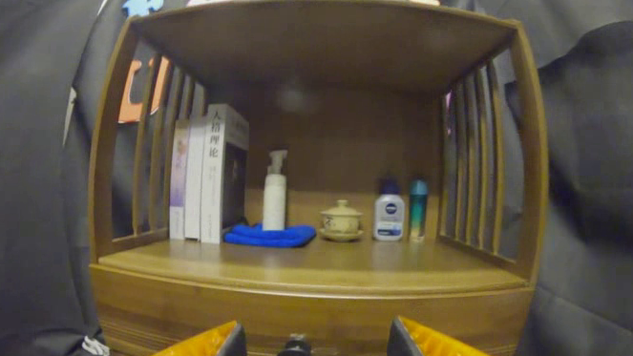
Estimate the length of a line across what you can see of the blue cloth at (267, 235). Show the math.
Physical size ≈ 16.6 cm
Edge pixels: (223, 235), (313, 237)
Size in pixels = √((313 − 223)² + (237 − 235)²) = 90 px
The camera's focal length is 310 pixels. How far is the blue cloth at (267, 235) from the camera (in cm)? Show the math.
Depth = focal length × physical size / size in pixels = 310 × 16.6 / 90 = 57.2 cm
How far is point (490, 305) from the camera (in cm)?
29.3
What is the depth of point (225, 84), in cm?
63.0
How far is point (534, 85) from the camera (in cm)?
29.7
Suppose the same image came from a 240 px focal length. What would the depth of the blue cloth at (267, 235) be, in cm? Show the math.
Depth = focal length × physical size / size in pixels = 240 × 16.6 / 90 = 44.3 cm
